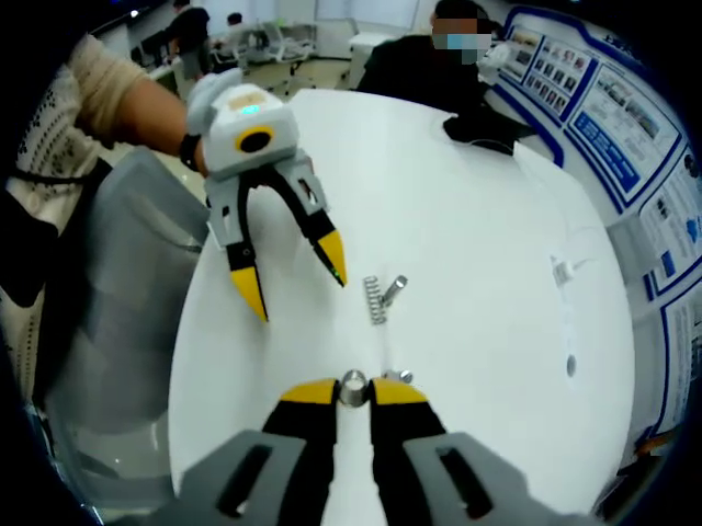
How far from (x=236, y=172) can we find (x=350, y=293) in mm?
169

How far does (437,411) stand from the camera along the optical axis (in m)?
0.207

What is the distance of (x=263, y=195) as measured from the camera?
30.1 centimetres

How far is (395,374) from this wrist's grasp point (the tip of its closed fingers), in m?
0.095

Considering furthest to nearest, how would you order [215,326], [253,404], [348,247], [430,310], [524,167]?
[524,167]
[348,247]
[430,310]
[215,326]
[253,404]

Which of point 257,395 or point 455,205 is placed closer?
point 257,395

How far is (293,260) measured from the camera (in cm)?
26.3

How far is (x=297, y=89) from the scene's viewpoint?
76.11 inches

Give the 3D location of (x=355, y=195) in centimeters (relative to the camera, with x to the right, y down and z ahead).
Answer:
(0.1, -10.8, 31.9)

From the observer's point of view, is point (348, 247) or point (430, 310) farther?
point (348, 247)

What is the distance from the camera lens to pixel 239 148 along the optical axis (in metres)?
0.128

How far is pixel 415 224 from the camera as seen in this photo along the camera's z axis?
31.0 centimetres

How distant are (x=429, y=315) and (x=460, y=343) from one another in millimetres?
53

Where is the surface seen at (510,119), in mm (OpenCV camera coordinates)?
(353, -343, 351)

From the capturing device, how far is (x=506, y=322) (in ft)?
0.860

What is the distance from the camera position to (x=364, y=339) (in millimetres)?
235

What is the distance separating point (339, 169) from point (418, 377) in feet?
1.026

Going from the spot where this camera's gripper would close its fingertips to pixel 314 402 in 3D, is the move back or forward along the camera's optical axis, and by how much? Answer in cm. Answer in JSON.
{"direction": "back", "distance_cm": 4.7}

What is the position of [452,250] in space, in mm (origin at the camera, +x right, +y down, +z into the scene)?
(135, -28, 299)

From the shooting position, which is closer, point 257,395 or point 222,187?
point 222,187

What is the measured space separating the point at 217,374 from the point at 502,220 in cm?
47.9

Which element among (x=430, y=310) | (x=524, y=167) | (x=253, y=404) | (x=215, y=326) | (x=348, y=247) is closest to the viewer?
(x=253, y=404)

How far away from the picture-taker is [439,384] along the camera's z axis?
221 mm

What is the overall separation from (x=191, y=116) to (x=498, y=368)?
1.286 ft

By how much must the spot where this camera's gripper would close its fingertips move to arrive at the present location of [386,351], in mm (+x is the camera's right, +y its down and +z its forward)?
(29, 23, 106)

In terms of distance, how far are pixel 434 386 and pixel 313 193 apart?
0.231 meters

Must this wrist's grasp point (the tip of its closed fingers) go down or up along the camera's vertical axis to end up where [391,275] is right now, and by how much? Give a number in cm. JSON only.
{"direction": "up", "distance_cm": 5.6}
